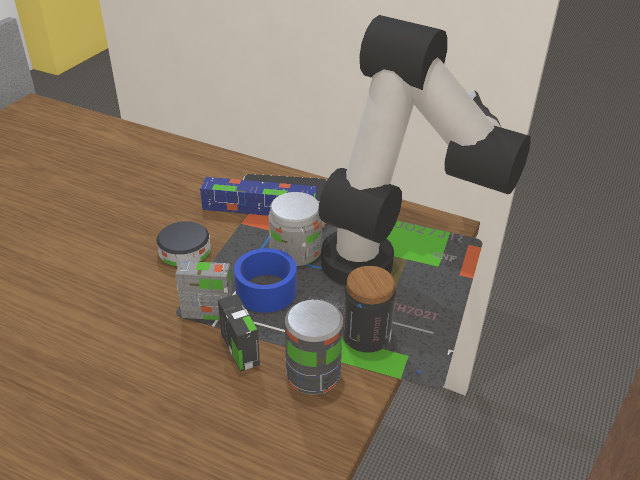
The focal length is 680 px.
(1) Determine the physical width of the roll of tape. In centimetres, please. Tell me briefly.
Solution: Something like 9.0 centimetres.
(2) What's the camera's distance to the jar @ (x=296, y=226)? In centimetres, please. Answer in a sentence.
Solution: Its depth is about 105.6 centimetres.
